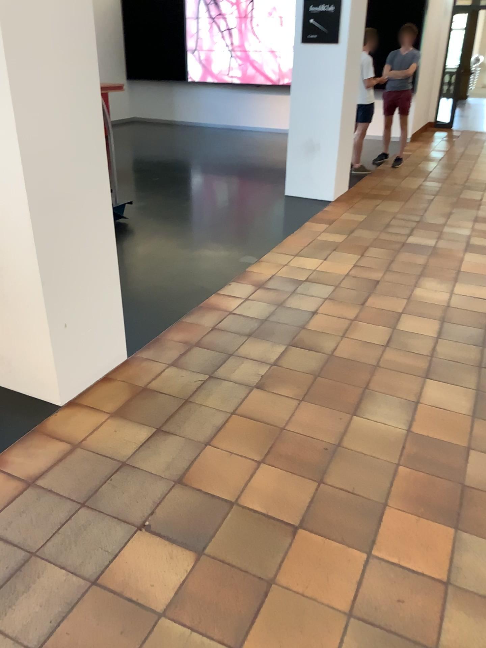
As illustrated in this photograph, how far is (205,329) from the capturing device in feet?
10.8

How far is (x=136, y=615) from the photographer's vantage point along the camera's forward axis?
1.60 m

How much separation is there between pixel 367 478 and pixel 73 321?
4.84ft

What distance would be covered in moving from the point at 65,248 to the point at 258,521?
55.0 inches

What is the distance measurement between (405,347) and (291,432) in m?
1.08

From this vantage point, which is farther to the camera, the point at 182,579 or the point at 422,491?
the point at 422,491

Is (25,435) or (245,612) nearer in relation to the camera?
(245,612)

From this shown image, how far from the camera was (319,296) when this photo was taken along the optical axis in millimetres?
3752

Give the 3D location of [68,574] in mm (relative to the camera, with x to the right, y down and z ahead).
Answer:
(-555, 823, 1724)

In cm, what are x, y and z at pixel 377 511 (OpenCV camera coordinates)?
(50, 72, 200)

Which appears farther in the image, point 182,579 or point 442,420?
point 442,420

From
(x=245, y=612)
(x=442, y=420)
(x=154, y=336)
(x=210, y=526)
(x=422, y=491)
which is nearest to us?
(x=245, y=612)

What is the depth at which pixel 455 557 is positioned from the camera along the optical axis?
5.98ft

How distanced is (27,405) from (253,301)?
5.39ft

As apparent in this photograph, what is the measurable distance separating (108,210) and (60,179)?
14.6 inches

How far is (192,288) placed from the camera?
151 inches

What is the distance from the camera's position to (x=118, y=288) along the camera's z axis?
368cm

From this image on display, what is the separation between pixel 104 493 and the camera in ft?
6.70

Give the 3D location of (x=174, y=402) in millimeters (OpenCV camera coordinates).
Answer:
(-323, 411, 2592)

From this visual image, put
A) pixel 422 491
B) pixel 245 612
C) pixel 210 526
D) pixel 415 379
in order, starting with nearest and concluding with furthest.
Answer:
pixel 245 612, pixel 210 526, pixel 422 491, pixel 415 379

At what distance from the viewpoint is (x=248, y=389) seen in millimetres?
2699

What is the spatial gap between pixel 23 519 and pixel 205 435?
79 centimetres

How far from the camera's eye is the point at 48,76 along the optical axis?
2.08 meters
